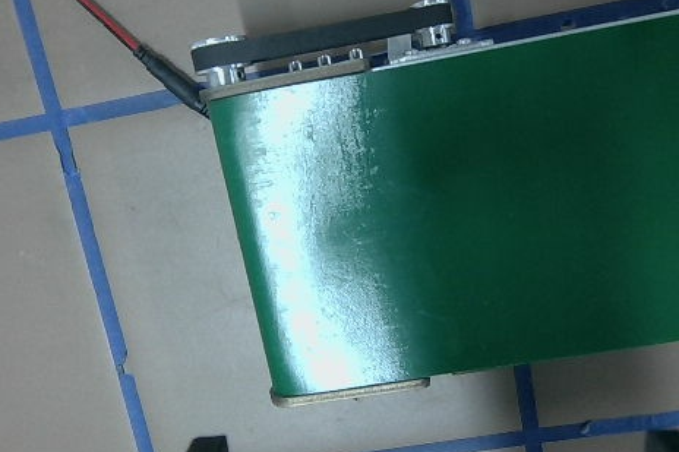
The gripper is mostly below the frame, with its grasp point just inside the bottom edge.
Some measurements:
Input: How far must the end effector travel sideways and vertically to aim directly at the black connector at (158, 66)?
(A) 13.6 cm to the right and 10.9 cm up
(B) 13.6 cm to the left and 10.9 cm down
(C) 13.6 cm to the right and 10.9 cm down
(D) 13.6 cm to the left and 10.9 cm up
Output: (D) 13.6 cm to the left and 10.9 cm up
Input: If the end effector travels 10 cm straight along where it's pointed, does it stop short of the black connector at (158, 66)?
(A) No
(B) Yes
Output: (B) Yes
